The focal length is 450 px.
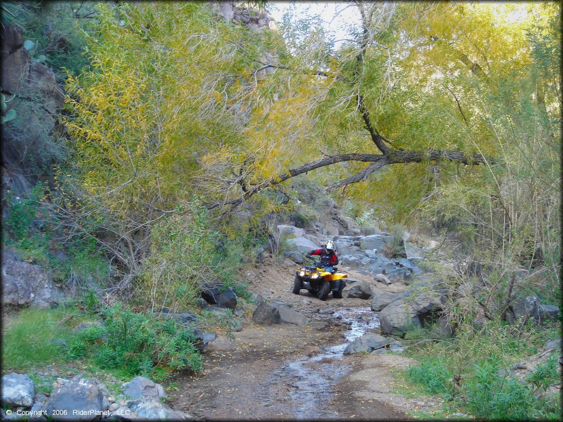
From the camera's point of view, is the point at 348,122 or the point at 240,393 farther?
the point at 348,122

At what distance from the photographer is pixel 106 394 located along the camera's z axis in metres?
5.21

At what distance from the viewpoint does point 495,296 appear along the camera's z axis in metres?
7.45

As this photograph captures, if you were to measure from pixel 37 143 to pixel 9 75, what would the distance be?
144cm

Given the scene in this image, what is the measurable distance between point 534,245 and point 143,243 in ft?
23.3

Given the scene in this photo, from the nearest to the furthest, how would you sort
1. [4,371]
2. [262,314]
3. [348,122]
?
[4,371] → [348,122] → [262,314]

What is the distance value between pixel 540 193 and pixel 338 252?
60.2 ft

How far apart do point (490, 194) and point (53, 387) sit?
699 cm

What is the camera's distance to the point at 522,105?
23.2ft

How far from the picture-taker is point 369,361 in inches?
311

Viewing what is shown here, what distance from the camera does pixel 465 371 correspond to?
5902 millimetres

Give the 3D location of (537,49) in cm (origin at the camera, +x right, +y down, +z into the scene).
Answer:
(377, -237, 664)

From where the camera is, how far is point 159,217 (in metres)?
8.56

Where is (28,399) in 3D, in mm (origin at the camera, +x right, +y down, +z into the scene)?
(-2650, 1977, 4730)

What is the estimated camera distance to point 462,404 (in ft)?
17.7

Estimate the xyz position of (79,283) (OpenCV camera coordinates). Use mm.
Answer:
(-3856, 1380, 8625)

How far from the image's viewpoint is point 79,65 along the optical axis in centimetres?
1097

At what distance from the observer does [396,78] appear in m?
8.77

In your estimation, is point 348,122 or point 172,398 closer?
point 172,398

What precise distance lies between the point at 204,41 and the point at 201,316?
5.74 meters

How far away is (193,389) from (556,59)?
688cm

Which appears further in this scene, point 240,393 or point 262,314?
point 262,314

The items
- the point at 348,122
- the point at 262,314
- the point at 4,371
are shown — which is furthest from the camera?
the point at 262,314
